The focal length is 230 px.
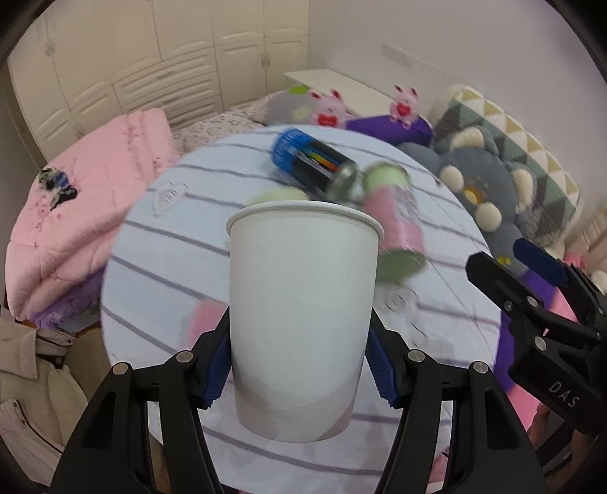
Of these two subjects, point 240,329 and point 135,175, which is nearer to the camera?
point 240,329

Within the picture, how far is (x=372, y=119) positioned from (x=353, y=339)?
2.762ft

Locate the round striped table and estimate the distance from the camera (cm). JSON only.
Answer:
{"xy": [171, 247], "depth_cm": 26.3}

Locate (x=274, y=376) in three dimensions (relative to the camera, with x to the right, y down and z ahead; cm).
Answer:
(-0.9, 4.7, 7.8)

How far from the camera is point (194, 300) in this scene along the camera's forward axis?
230 millimetres

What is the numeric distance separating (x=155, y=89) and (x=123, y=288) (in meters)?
1.73

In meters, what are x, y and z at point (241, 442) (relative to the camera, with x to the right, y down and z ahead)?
(-0.051, 0.174, 0.154)

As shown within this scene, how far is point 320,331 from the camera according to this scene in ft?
0.26

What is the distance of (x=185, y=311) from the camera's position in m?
0.22

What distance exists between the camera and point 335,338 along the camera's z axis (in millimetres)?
81

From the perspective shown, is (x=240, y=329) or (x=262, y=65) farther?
(x=262, y=65)

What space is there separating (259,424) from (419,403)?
2.61 inches

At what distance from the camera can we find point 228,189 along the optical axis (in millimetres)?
315

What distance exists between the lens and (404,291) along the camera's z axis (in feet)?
0.79

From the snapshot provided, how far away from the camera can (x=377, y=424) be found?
6.49 inches

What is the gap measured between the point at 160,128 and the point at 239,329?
122.0cm

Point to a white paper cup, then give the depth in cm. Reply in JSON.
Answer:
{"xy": [302, 323], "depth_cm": 7.8}

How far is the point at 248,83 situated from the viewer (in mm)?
1530

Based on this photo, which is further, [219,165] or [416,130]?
[416,130]
